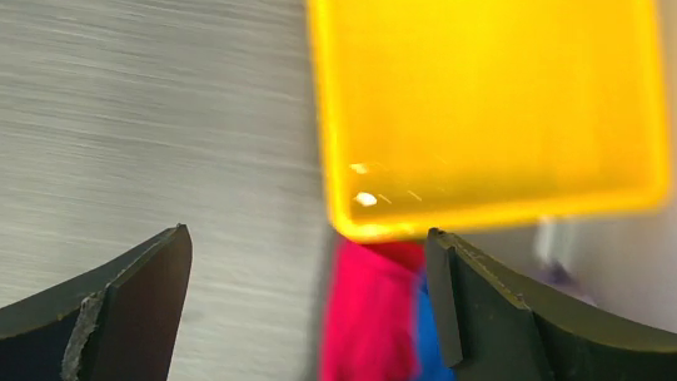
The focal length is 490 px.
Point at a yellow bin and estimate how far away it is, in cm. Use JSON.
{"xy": [482, 15], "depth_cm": 40.7}
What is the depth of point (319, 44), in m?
0.345
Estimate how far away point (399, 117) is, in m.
0.403
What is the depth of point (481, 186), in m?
0.407
